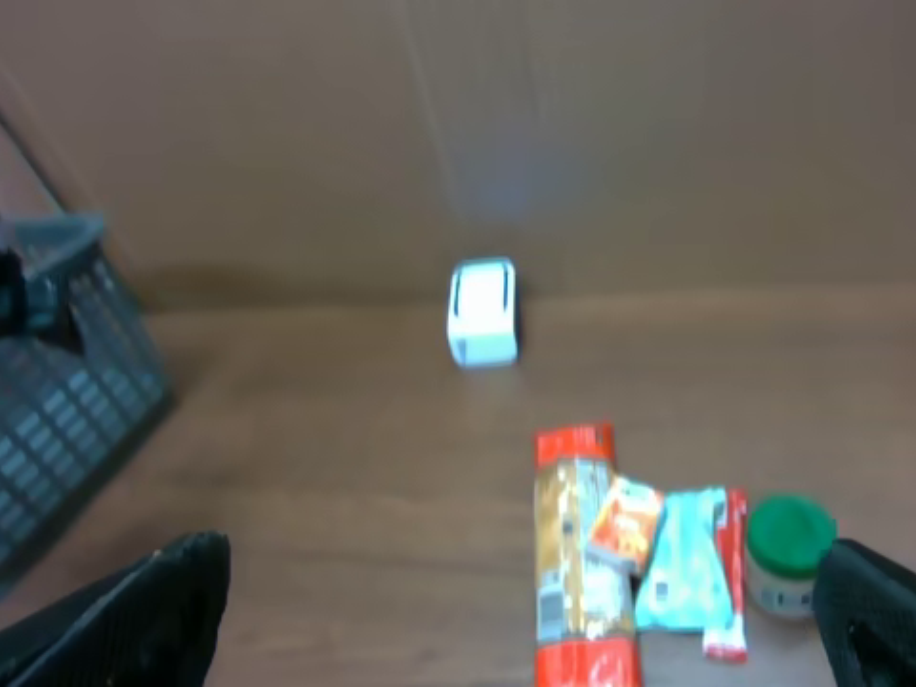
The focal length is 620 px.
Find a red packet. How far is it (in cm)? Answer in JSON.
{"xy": [724, 642], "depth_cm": 50.0}
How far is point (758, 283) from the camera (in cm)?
85.3
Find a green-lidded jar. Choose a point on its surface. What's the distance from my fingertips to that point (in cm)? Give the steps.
Where the fingertips would meet: pixel (520, 568), depth: about 9.5 cm
Green-lidded jar: pixel (791, 525), depth: about 48.5 cm
Forward = object depth - fingertip depth = 48.5 - 9.5 = 39.0 cm
Right of the fingertips: about 21.2 cm
Down from the fingertips: about 11.1 cm
Distance = sqrt(forward^2 + right^2 + down^2) = sqrt(39.0^2 + 21.2^2 + 11.1^2) = 45.8 cm
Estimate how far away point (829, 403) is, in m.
0.679
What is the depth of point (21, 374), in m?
0.673
